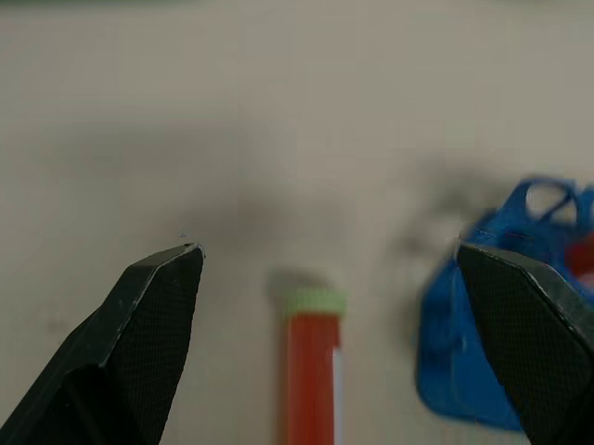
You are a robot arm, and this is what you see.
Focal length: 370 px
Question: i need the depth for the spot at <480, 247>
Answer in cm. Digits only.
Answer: 9.2

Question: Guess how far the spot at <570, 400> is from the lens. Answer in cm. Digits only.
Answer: 6.0

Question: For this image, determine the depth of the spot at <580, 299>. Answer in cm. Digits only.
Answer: 6.6

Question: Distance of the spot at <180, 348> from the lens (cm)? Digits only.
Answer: 8.1

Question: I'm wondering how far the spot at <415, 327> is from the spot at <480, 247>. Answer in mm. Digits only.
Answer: 117

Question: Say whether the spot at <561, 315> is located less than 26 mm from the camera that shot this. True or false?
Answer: false

